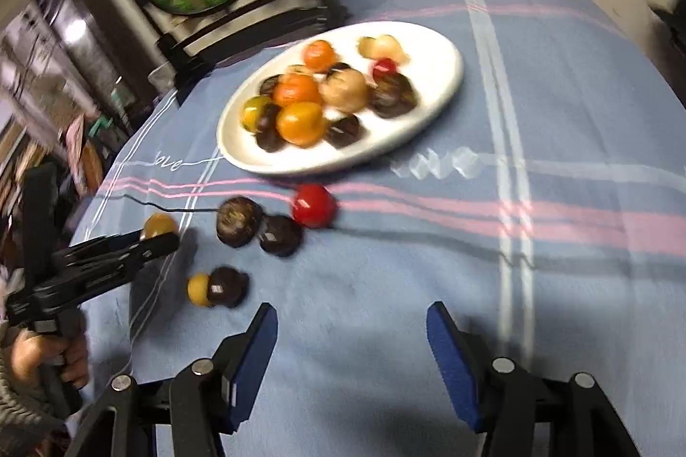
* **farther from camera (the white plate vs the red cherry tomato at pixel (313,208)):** white plate
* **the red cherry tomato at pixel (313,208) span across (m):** 0.031
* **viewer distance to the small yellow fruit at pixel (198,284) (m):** 0.208
